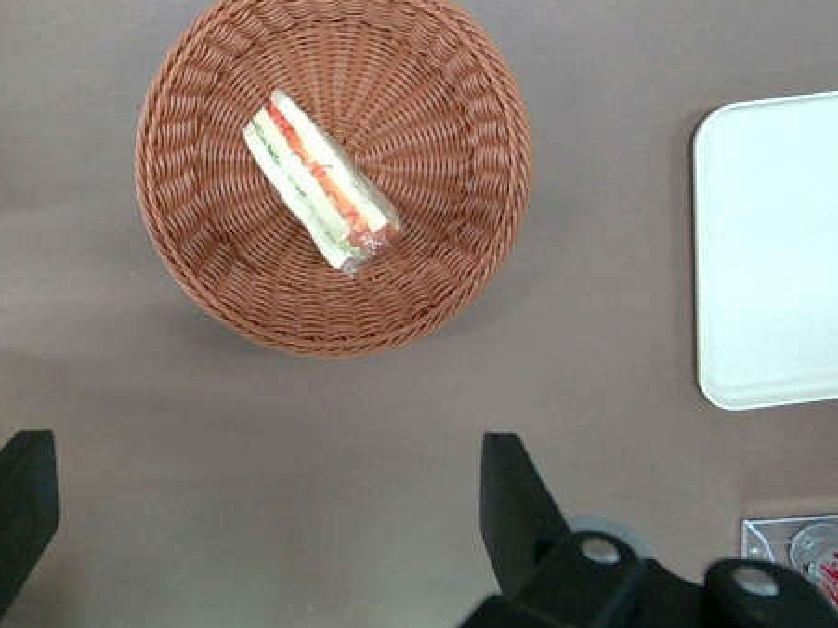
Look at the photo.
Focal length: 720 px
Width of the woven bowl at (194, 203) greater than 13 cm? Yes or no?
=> Yes
